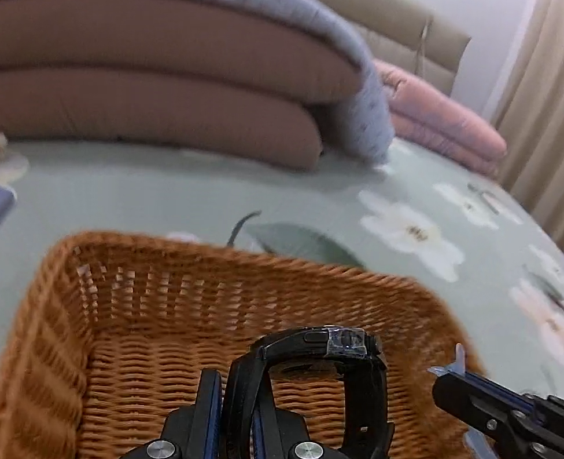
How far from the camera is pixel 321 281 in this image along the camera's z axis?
0.242 meters

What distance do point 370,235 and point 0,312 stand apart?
419 mm

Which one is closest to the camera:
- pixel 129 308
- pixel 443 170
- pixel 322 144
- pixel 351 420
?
pixel 351 420

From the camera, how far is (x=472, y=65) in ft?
5.863

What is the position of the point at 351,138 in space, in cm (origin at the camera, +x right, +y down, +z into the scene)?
(13.1, -17.1, 64.3)

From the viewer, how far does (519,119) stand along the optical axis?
1718 millimetres

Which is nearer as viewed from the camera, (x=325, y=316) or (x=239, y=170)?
(x=325, y=316)

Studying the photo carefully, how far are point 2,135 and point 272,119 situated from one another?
1.199 ft

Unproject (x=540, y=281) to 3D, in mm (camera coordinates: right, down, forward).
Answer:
(568, 84, 624)

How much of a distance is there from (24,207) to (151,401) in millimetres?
244

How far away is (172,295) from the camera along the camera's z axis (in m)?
0.214

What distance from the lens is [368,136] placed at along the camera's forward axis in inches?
24.71

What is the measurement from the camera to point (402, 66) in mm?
1596

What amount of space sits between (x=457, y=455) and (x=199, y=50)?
50.5 cm

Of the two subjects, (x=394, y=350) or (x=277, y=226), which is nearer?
(x=394, y=350)

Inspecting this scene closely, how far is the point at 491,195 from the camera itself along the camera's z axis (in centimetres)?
110.1

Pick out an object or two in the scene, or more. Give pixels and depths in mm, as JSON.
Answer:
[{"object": "black watch", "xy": [321, 354], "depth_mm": 109}]

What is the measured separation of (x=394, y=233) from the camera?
1.629ft
